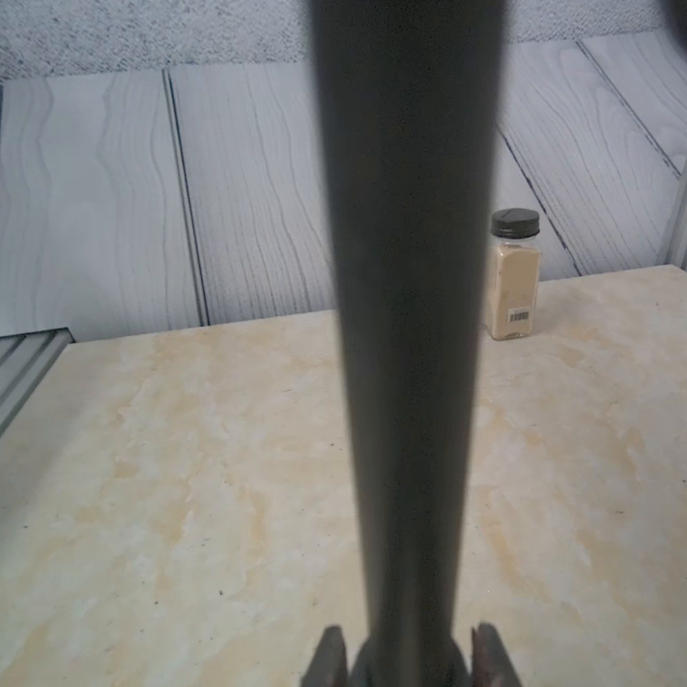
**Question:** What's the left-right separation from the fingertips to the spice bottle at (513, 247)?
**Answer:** Should be 8.6 centimeters to the right.

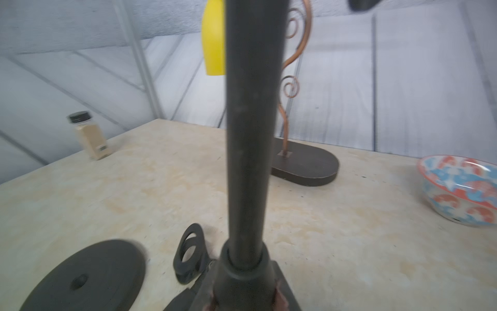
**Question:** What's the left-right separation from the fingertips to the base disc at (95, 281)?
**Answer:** Should be 16.4 centimeters to the left.

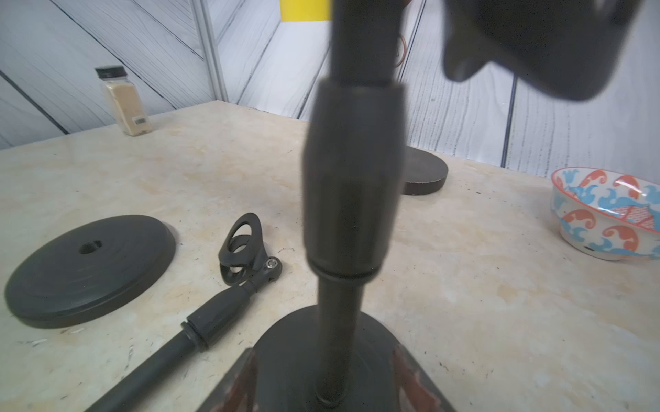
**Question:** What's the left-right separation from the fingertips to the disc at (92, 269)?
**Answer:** Should be 19.0 centimeters to the left.

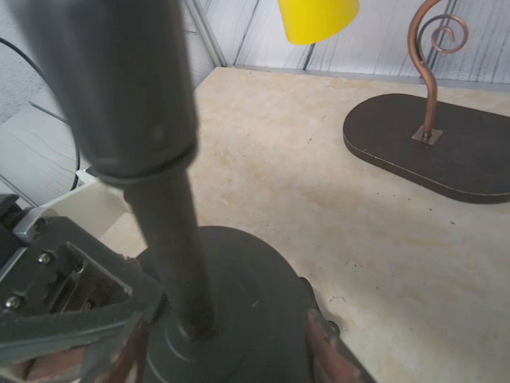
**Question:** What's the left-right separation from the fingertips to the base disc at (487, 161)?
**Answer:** Should be 29.0 centimeters to the right.

